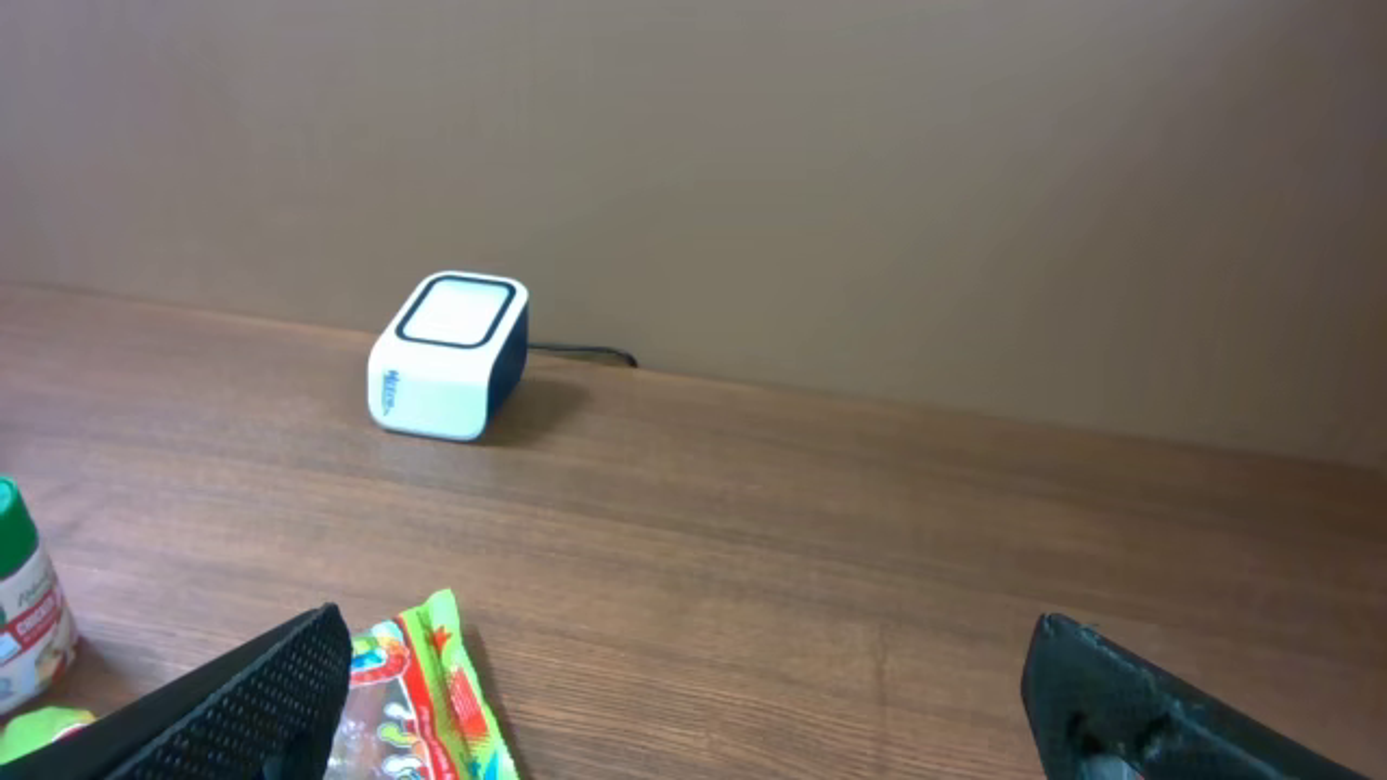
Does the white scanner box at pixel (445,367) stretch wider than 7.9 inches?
no
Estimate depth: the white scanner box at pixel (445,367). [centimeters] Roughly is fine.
Depth: 49 centimeters.
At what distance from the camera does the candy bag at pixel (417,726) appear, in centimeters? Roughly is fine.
26 centimeters from the camera.
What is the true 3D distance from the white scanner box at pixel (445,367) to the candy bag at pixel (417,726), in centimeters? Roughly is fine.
Around 27 centimeters.
